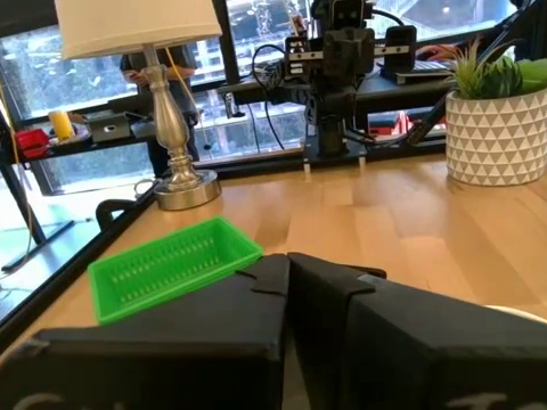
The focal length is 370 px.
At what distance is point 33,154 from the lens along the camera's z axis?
1944 millimetres

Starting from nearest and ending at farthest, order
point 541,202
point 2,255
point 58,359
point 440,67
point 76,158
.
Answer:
point 58,359
point 541,202
point 440,67
point 2,255
point 76,158

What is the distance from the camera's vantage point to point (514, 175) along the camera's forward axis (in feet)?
1.805

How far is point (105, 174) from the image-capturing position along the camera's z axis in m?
3.319

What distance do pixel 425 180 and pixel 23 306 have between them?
59.9 cm

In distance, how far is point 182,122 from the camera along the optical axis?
69.5cm

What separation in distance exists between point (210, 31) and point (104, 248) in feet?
1.247

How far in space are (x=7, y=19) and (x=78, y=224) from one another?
5.191 feet

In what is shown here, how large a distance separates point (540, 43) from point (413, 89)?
0.438 m

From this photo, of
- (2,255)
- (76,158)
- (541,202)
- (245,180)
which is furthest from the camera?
(76,158)

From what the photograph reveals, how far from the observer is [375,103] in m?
1.098

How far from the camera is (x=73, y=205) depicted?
3.146 meters

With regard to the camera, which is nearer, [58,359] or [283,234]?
[58,359]

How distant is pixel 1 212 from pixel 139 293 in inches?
147.59

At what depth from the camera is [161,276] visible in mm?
418

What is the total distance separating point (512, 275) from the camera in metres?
0.365

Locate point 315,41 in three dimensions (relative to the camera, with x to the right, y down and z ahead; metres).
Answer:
(0.064, -0.254, 0.579)

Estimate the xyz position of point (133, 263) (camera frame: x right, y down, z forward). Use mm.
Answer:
(-156, 65, 402)

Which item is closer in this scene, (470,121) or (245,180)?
(470,121)

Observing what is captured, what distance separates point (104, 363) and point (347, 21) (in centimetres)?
63.0

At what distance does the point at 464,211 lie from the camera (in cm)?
50.0

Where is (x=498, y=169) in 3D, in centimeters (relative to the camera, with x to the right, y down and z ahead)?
(32.5, -5.2, 55.1)

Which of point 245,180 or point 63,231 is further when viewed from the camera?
point 63,231
